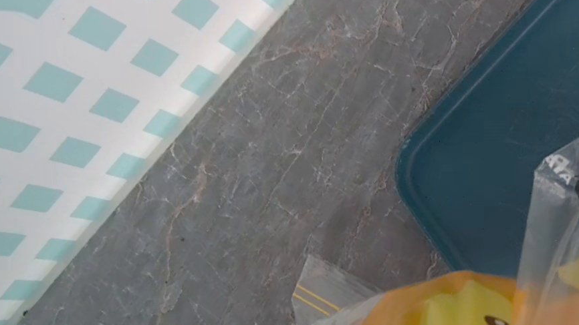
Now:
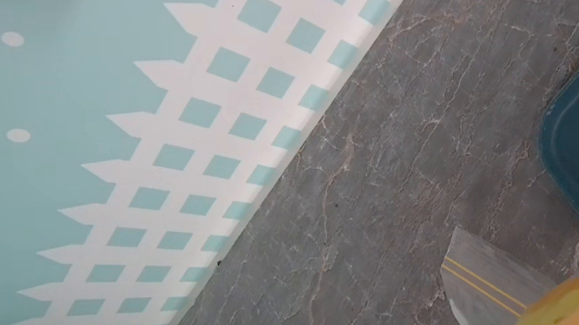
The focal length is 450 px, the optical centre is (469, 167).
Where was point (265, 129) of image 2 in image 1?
[99, 156]
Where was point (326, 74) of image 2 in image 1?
[179, 99]
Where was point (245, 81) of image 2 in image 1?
[74, 101]
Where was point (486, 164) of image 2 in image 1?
[346, 194]
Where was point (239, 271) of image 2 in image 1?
[54, 320]
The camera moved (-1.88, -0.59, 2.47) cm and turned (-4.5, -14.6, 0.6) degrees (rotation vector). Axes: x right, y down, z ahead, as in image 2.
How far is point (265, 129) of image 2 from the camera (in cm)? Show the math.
Match in image 1: (99, 156)
Lens distortion: small
With the camera's turn undone = (99, 156) rotated by (4.5, 14.6, -0.6) degrees = (260, 127)
Disparity in x = 260 - 265 = -5 px, too small to triangulate
Estimated depth ≈ 51.4 cm
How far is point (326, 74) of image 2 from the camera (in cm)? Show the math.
Match in image 1: (179, 99)
Lens distortion: small
With the camera's turn undone = (179, 99) rotated by (4.5, 14.6, -0.6) degrees = (318, 75)
Disparity in x = 318 - 326 = -8 px, too small to triangulate
Estimated depth ≈ 51.0 cm
